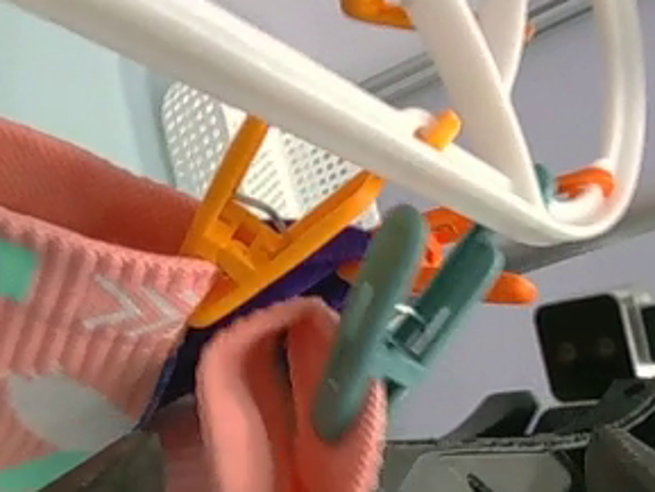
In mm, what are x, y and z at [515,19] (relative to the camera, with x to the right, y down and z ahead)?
(40, -48, 184)

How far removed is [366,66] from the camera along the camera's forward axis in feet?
3.049

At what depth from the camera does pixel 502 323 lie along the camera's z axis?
2.860ft

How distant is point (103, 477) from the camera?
0.115 meters

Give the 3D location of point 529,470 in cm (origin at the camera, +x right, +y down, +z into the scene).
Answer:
(5.5, 6.2, 22.5)

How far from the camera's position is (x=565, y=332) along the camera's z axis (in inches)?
13.47

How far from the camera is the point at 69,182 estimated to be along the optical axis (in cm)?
18.4

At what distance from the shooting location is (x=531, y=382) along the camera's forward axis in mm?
837

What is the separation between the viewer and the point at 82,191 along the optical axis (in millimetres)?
185

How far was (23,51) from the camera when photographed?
2.059 feet

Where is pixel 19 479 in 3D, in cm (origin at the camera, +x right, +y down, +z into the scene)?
(-6.8, 5.1, 18.3)

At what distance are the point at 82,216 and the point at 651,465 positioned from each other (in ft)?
0.414

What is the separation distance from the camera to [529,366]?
0.842 meters
